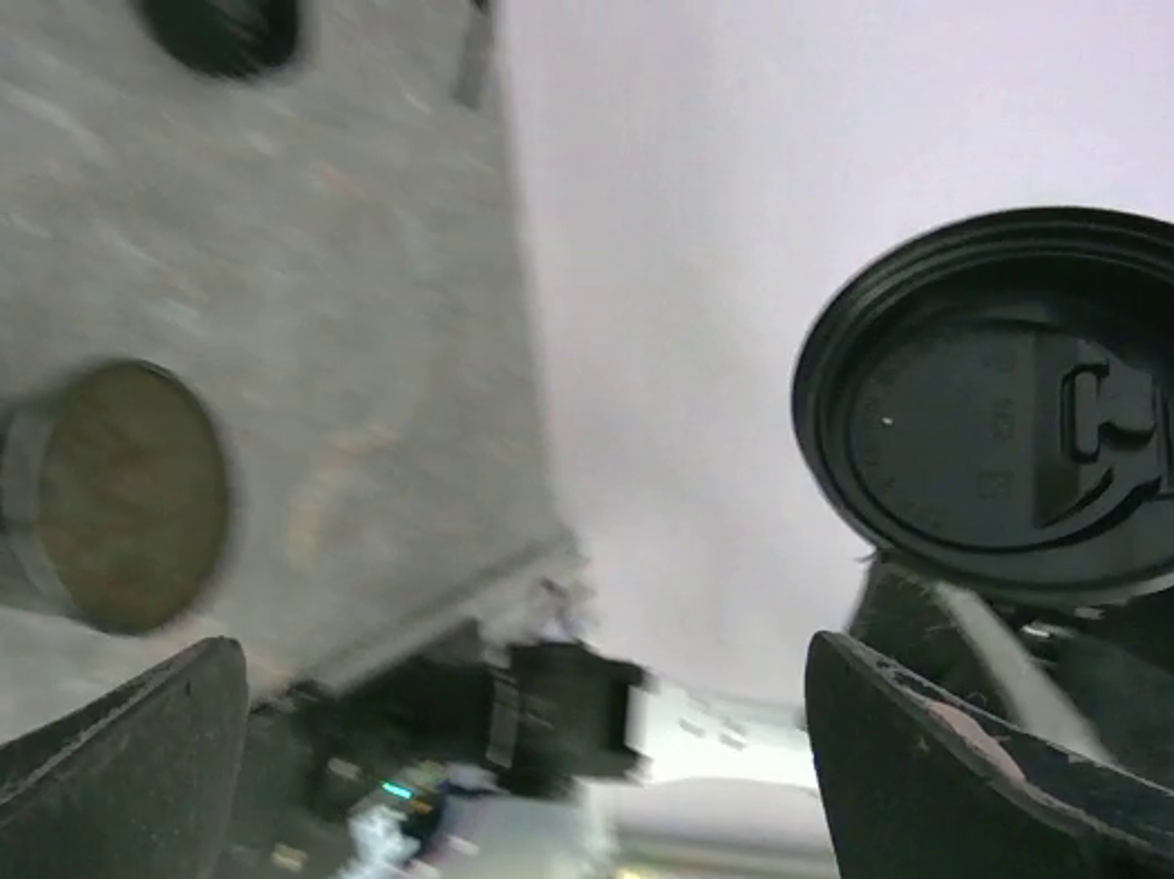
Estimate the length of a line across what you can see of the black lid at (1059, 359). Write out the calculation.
True size ≈ 8.0 cm
Opposite edges: (1059, 209), (1059, 602)
Size in pixels = 602 − 209 = 393 px
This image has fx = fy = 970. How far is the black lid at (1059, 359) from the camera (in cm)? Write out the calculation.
Distance = focal length × true size / size in pixels = 970 × 8.0 / 393 = 19.7 cm
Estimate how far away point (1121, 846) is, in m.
0.072
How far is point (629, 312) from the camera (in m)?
0.806
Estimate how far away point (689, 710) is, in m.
0.544
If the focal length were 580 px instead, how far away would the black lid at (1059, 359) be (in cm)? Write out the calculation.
Distance = focal length × true size / size in pixels = 580 × 8.0 / 393 = 11.8 cm
